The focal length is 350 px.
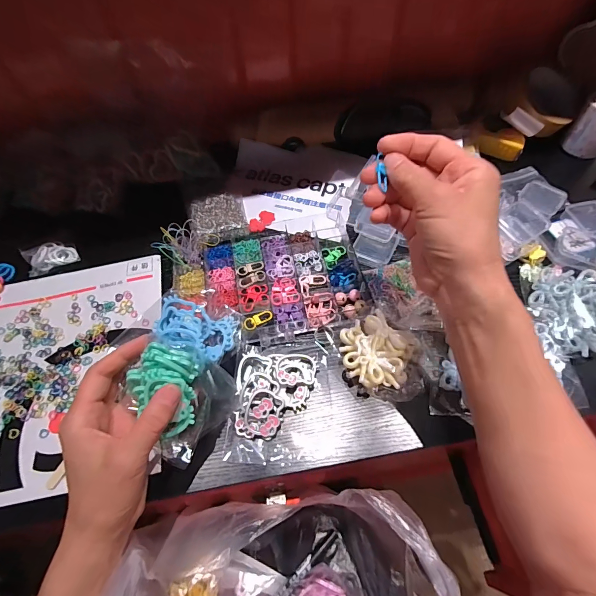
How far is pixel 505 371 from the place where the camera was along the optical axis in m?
0.23

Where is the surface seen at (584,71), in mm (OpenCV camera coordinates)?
(391, -309, 472)

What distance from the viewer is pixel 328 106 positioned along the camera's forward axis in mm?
500

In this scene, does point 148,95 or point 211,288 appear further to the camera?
point 148,95

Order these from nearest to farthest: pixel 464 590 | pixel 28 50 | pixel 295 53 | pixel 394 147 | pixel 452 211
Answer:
pixel 452 211
pixel 394 147
pixel 28 50
pixel 295 53
pixel 464 590

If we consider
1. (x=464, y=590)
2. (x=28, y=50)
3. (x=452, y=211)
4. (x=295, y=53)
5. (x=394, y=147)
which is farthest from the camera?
(x=464, y=590)

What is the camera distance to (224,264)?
0.41 meters

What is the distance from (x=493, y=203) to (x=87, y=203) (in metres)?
0.48

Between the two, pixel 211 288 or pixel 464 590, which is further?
pixel 464 590

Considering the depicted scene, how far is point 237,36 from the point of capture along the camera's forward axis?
446 mm

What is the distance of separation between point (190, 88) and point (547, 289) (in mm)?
498

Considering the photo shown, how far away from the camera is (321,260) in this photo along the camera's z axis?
0.41 meters

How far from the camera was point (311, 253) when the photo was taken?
1.360 feet

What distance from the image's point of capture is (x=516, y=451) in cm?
23.6

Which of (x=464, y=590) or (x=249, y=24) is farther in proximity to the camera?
(x=464, y=590)

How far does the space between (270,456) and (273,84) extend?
475 mm

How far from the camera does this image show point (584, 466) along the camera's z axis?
0.716 ft

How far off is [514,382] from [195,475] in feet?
0.87

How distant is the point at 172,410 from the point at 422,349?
234mm

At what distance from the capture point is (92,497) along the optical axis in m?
0.25

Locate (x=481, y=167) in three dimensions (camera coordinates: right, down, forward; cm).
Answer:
(13.0, -9.2, 24.5)

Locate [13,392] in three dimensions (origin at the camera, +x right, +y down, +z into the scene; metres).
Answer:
(-0.287, 0.095, 0.349)

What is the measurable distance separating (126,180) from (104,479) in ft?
1.27
